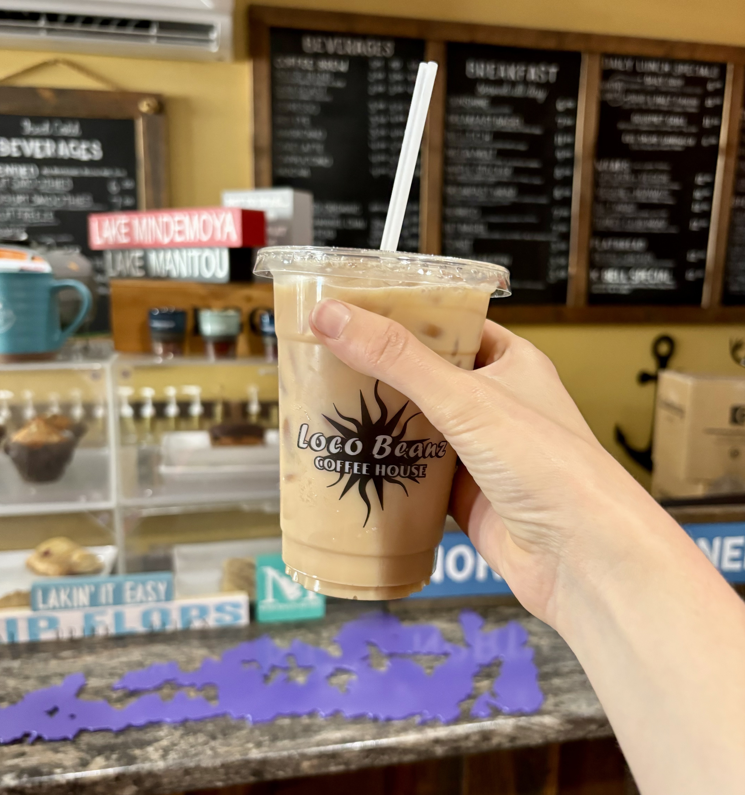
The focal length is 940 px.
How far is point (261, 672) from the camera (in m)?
0.503
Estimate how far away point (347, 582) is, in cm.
35.7
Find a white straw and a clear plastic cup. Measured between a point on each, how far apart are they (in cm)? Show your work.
White straw: pixel (409, 154), depth ≈ 33.9 cm
Clear plastic cup: pixel (366, 420), depth ≈ 34.1 cm
Gap across the image ≈ 9.8 cm
Depth gap = 34.1 - 33.9 = 0.2 cm
Total distance = √(gap across the image² + depth gap²) = √(9.8² + 0.2²) = 9.8 cm
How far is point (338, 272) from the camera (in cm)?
33.4
